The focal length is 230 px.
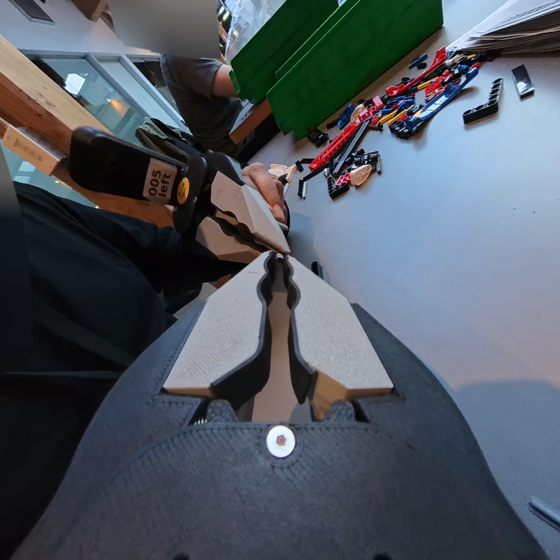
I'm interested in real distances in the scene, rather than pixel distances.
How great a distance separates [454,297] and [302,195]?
0.241 metres

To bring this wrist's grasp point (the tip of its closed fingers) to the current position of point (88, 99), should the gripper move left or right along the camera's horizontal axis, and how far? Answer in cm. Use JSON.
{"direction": "left", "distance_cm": 283.3}

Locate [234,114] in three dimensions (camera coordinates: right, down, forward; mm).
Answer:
(-225, -820, 1164)

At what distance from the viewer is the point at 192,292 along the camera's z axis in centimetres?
43.3

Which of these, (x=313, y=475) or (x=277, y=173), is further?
(x=277, y=173)

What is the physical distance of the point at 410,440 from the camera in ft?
0.176

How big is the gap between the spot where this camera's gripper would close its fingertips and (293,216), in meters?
0.183

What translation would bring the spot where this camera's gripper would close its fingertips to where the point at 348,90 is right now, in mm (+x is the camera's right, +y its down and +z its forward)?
(122, -323, 266)

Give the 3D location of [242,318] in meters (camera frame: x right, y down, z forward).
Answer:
(-0.014, 0.014, 0.087)

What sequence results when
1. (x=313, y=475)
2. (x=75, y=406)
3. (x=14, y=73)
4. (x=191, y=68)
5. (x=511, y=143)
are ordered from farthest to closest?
(x=191, y=68) → (x=14, y=73) → (x=75, y=406) → (x=511, y=143) → (x=313, y=475)

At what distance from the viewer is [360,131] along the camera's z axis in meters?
0.318

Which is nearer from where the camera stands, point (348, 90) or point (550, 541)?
point (550, 541)

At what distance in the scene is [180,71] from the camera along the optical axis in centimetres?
93.9

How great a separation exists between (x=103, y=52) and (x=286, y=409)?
5566mm

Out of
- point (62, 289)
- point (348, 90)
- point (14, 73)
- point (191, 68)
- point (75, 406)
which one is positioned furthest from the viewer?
point (191, 68)

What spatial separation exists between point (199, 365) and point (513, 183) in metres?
0.212

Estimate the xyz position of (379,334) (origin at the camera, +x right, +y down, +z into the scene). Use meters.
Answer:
(0.034, 0.019, 0.081)

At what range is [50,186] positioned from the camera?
9.447 ft

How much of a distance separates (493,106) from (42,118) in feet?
3.422

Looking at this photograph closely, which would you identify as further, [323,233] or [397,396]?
[323,233]

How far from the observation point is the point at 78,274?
0.267m

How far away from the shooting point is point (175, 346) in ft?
0.249

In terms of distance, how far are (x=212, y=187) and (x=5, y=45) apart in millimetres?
1040

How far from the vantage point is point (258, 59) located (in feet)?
1.837

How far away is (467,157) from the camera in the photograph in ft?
0.615

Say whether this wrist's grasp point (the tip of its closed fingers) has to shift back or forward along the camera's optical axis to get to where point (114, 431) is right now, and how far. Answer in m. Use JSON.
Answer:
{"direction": "back", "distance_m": 0.098}

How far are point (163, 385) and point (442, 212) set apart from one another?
20.3 cm
